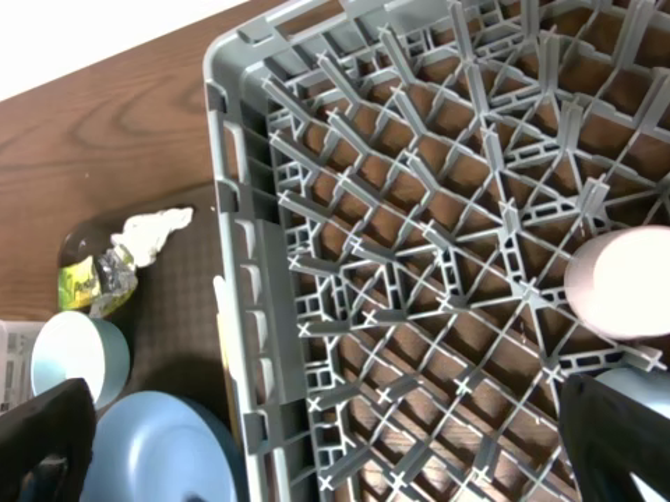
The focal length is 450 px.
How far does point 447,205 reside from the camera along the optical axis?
0.391m

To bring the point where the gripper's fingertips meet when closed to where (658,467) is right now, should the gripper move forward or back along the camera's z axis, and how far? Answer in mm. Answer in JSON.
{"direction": "back", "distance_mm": 31}

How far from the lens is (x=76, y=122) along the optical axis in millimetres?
616

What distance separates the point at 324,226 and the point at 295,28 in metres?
0.186

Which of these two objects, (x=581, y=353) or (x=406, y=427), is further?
(x=406, y=427)

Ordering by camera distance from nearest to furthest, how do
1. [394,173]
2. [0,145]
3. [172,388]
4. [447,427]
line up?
[447,427], [394,173], [172,388], [0,145]

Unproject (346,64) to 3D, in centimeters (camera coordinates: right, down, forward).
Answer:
(1.2, -18.2, 44.0)

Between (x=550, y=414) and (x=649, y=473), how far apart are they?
1.016ft

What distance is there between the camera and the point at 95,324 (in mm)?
488

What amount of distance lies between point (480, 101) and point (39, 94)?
64.0 cm

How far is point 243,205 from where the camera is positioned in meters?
0.395

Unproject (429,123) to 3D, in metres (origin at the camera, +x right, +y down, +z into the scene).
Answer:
(0.084, -0.113, 0.402)

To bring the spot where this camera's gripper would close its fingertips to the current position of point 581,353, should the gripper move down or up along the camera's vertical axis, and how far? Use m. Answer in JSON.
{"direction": "down", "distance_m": 0.040}

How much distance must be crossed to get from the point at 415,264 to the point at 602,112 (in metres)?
0.186

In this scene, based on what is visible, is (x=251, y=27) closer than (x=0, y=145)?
Yes

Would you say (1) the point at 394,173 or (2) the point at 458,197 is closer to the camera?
(2) the point at 458,197

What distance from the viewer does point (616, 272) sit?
0.250 metres

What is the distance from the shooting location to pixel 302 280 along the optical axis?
1.417 ft

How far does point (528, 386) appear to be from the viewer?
1.136 ft

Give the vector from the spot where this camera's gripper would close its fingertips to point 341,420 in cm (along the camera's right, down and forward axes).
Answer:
(0.7, 11.3, 29.8)

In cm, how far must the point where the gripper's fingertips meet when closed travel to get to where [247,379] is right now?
26.5

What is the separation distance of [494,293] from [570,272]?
6.1 centimetres

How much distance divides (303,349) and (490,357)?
0.162 meters

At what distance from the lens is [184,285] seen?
496 millimetres

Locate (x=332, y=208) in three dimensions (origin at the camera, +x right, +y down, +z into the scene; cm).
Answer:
(-0.2, -4.0, 42.9)

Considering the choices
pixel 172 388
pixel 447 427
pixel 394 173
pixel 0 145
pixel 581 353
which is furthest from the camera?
pixel 0 145

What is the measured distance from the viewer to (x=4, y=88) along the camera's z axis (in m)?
0.670
